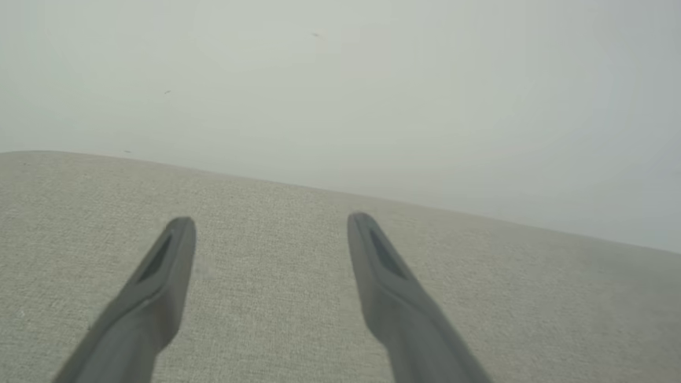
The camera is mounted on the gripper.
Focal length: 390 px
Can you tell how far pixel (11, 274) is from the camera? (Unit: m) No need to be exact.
0.24 metres
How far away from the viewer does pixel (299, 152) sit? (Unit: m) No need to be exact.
0.63 metres
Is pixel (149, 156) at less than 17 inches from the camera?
no
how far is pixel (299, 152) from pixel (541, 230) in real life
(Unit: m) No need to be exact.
0.36 metres
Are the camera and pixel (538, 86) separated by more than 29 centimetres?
yes
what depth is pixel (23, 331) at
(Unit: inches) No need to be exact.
8 inches
